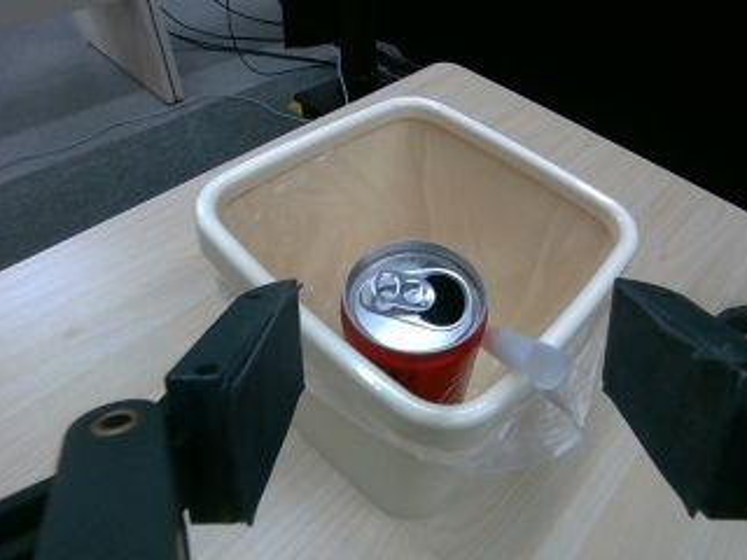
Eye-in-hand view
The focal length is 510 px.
point-to-point distance the white bin near (274, 178)–the red can near (414, 316) (cm) ... 10.9
the red can width (cm) ... 5.3
the red can vs the white bin farther ... white bin
